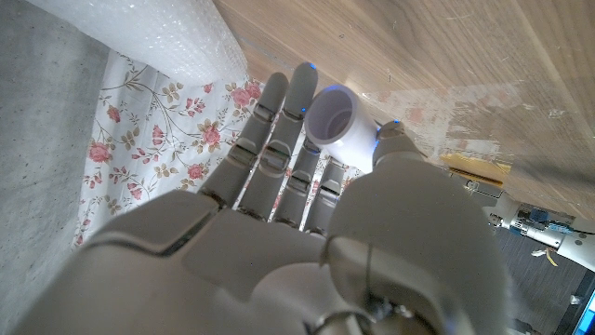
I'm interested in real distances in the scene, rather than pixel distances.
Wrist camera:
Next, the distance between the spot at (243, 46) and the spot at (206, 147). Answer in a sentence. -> Measured point to point, the spot at (243, 46) and the spot at (206, 147) are 0.37 m apart.
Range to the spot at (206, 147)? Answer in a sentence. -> The spot at (206, 147) lies at roughly 0.71 m from the camera.
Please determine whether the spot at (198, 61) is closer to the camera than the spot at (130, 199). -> yep
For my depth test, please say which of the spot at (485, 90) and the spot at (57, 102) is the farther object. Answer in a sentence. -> Of the spot at (485, 90) and the spot at (57, 102), the more remote from the camera is the spot at (57, 102).
